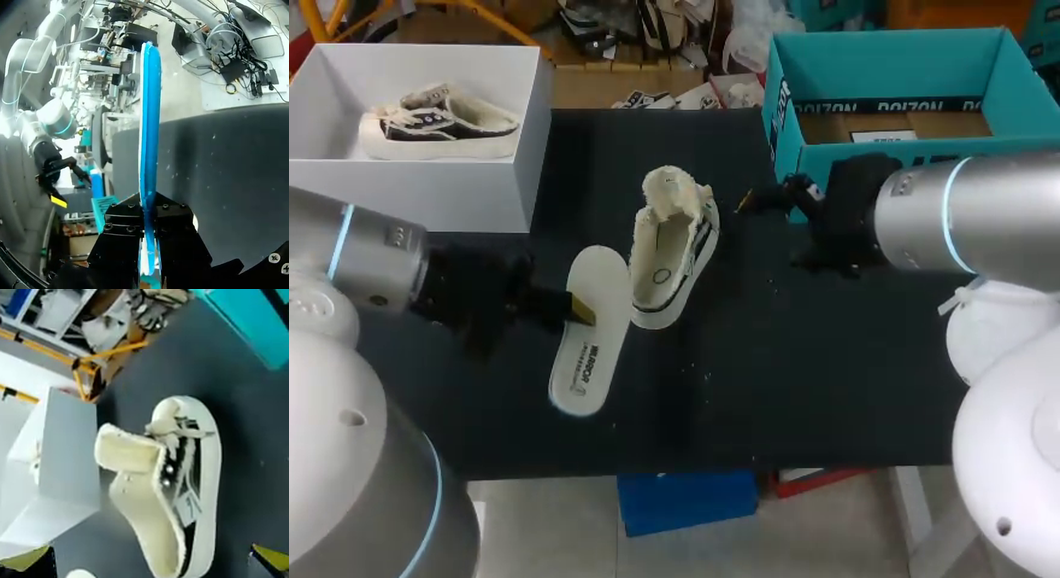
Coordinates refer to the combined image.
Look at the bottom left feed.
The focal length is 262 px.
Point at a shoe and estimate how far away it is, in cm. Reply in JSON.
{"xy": [177, 495], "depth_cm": 29.1}
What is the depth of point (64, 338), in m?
2.296
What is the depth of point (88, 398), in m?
2.300
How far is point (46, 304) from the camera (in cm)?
176.0
